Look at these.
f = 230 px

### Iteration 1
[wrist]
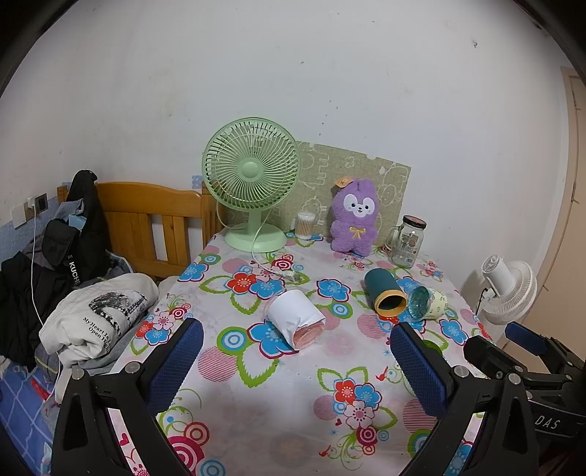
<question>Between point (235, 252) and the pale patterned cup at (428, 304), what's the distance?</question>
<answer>45.5 centimeters</answer>
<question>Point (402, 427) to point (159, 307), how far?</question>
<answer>42.2 centimeters</answer>
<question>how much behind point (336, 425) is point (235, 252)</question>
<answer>34.0 centimeters</answer>
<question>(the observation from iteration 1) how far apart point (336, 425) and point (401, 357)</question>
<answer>19.2 centimeters</answer>
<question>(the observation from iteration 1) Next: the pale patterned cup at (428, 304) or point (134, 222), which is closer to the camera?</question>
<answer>the pale patterned cup at (428, 304)</answer>

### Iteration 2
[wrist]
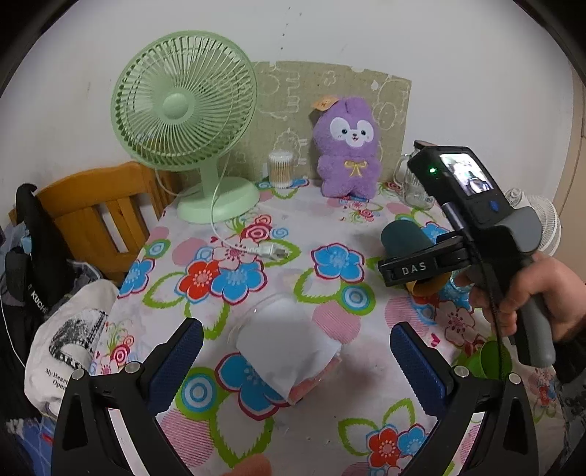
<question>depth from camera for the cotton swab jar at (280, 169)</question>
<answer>44.8 centimeters</answer>

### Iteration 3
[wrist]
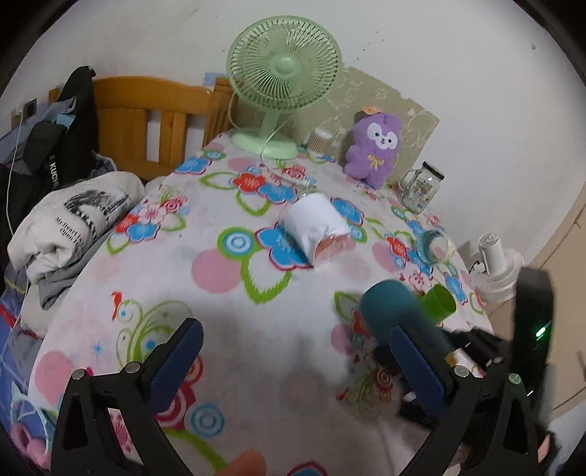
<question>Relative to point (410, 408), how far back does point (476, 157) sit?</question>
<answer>43.2 centimeters</answer>

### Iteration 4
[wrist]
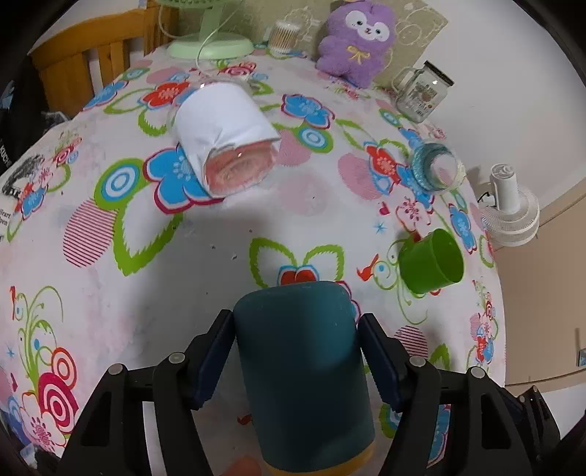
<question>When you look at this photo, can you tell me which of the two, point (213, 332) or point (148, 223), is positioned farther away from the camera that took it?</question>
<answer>point (148, 223)</answer>
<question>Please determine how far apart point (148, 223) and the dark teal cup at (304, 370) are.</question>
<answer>14.5 centimeters</answer>

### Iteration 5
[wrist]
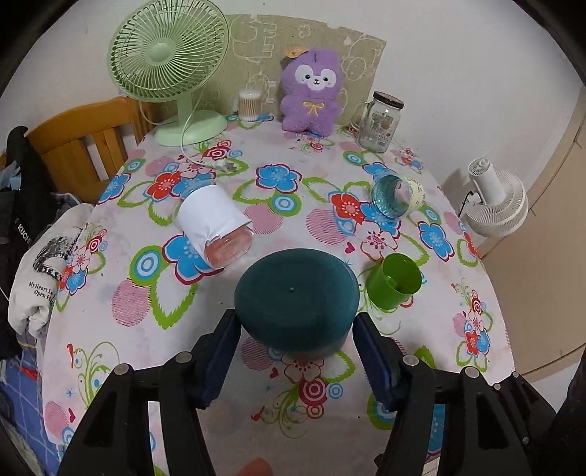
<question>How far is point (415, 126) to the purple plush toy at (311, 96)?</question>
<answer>37.2 centimeters</answer>
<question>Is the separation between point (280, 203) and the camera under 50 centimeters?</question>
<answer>yep</answer>
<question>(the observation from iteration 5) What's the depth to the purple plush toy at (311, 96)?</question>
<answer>39.1 centimeters</answer>
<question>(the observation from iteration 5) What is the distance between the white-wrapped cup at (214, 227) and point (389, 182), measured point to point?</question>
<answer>27.2 centimeters</answer>
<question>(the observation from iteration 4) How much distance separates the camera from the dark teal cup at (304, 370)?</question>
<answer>8.6 centimeters</answer>
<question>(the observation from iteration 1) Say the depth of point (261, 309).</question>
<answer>38.5 centimeters</answer>
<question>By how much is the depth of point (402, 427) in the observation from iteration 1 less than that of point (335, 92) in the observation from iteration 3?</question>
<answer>28.6 centimeters</answer>
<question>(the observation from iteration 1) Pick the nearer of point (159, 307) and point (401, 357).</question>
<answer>point (401, 357)</answer>
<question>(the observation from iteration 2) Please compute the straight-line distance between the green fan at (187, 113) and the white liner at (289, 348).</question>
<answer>28.8 centimeters</answer>
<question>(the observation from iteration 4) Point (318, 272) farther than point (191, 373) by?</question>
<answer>10.2 centimeters</answer>
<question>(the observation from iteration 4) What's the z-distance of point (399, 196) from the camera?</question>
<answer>24.0 centimeters</answer>
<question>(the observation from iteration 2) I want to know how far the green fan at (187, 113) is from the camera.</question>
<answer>22.0 centimeters</answer>
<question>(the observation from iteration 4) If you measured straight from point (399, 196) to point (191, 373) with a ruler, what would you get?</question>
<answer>26.1 centimeters</answer>
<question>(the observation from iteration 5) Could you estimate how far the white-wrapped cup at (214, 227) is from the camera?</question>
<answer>20.2 centimeters</answer>
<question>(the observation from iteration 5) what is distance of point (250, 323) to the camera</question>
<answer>10.4 centimeters</answer>
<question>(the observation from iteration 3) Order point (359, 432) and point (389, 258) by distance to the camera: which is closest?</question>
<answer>point (359, 432)</answer>
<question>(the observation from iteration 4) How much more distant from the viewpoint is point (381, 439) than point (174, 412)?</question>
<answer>8.4 centimeters</answer>
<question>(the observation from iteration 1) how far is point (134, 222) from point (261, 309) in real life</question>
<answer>65.9 centimeters</answer>
